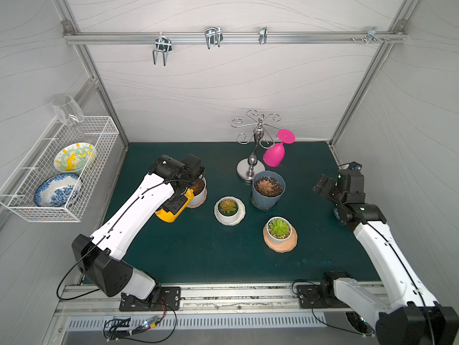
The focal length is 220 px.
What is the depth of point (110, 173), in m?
1.16
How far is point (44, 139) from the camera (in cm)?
69.3
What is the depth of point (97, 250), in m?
0.47
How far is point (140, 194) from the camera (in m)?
0.47
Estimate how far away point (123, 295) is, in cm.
75.1
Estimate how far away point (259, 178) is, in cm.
97.7
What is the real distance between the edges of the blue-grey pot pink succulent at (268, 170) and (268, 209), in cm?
16.9
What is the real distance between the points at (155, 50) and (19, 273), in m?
0.76
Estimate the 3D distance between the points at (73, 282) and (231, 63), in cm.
107.0
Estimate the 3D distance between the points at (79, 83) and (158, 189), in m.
0.70
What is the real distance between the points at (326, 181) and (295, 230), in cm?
27.4
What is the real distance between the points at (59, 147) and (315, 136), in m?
1.22
